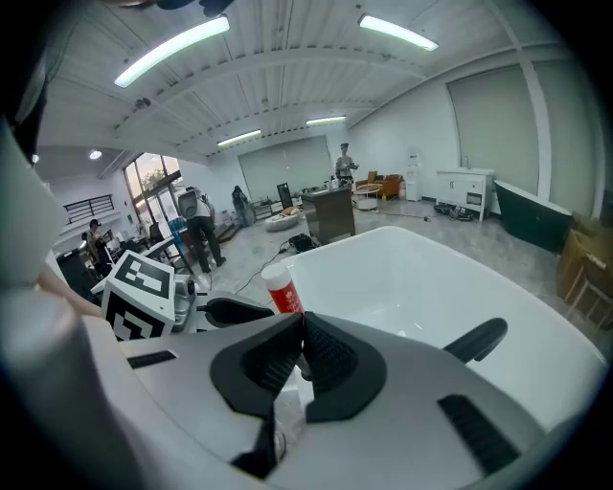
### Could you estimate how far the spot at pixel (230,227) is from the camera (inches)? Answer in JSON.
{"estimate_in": 190.8}

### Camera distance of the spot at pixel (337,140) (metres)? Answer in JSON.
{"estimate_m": 4.998}

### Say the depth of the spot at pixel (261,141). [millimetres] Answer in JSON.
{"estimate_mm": 4580}

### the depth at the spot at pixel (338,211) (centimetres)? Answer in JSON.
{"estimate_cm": 169.2}

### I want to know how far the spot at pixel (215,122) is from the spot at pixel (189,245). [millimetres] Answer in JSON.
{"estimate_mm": 2972}

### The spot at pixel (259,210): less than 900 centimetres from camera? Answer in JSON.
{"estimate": true}

